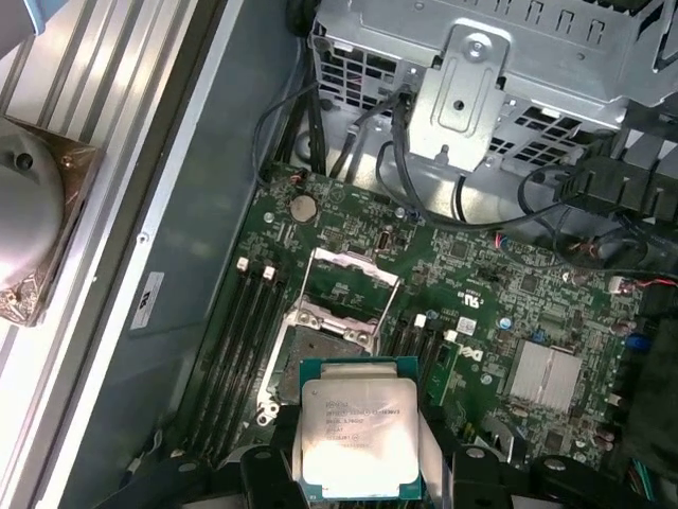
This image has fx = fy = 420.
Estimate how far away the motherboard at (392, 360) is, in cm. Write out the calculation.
Real size ≈ 30.8 cm
Endpoints: (217, 301), (613, 435)
Apparent size = sqrt((613 - 217)^2 + (435 - 301)^2) = 418 px
Depth = focal length * real size / apparent size = 420 * 30.8 / 418 = 30.9 cm
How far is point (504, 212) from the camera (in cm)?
33.5
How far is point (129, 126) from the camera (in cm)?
35.5
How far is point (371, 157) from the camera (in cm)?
34.1
